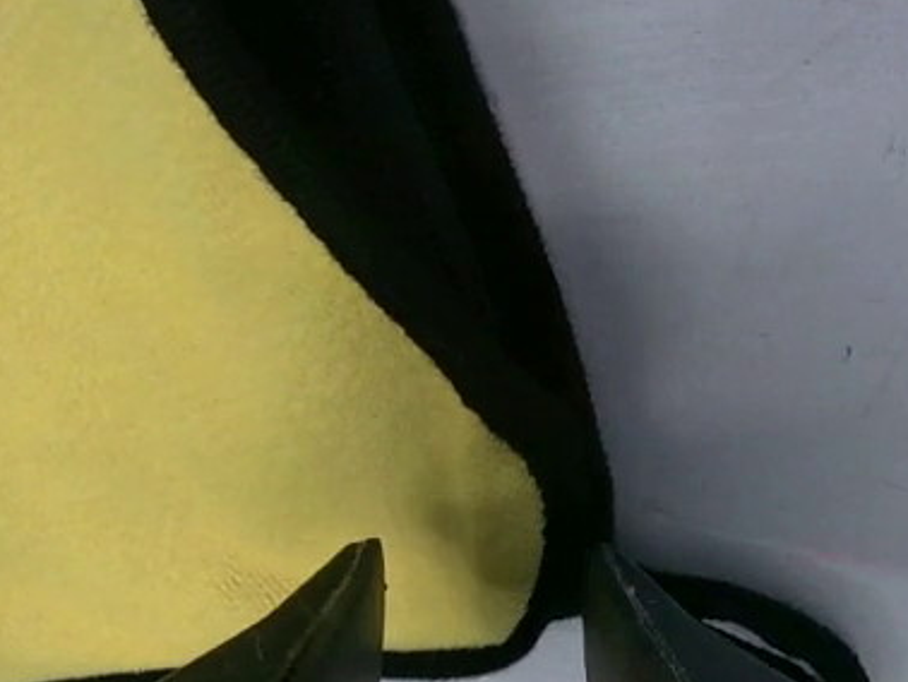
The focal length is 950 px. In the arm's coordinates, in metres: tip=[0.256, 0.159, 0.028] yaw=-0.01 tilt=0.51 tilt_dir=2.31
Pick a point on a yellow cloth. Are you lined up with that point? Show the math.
Yellow cloth: at (51, 399)
Where the gripper would land: (498, 538)
Offset right in the image ≈ -0.093 m
Offset up in the image ≈ 0.008 m
Image right, in the arm's axes = (cos(yaw), sin(yaw)) = (cos(-0.01), sin(-0.01)) = (1.000, -0.010)
Image up, in the arm's axes = (-sin(yaw), cos(yaw)) = (0.010, 1.000)
Move = offset right * image right + offset up * image up = -0.093 * (1.000, -0.010) + 0.008 * (0.010, 1.000) = (-0.093, 0.009) m
Target = tip + move = (0.256, 0.159) + (-0.093, 0.009) = (0.163, 0.168) m
Distance to move = sqrt((-0.093)^2 + 0.009^2) = 0.093 m
Lined up (within 0.02 m)? 0.093 >= 0.02, so no
